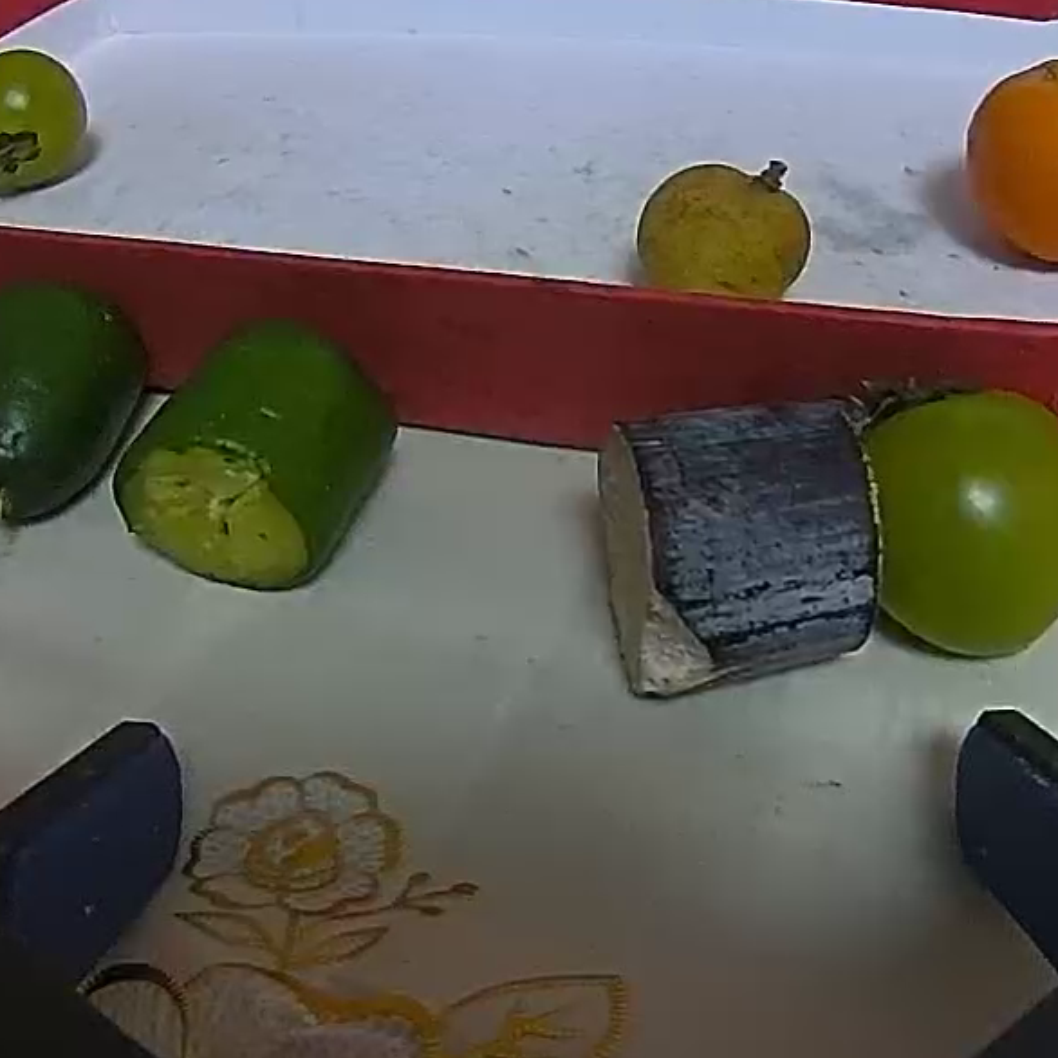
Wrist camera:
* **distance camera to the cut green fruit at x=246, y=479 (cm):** 18.5
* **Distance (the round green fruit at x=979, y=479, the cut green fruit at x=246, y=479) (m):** 0.098
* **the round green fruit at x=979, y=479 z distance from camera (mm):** 165
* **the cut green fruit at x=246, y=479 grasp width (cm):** 3.2
